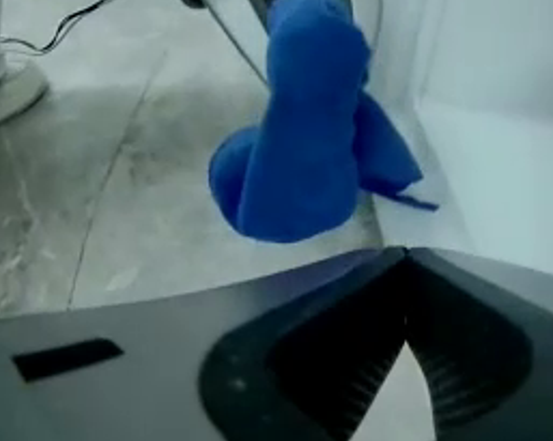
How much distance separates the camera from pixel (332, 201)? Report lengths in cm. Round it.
15 centimetres
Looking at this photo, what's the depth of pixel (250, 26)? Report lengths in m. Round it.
0.15 metres
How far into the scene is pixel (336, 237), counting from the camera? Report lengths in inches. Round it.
11 inches
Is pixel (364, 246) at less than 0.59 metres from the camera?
yep
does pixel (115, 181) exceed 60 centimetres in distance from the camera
nope
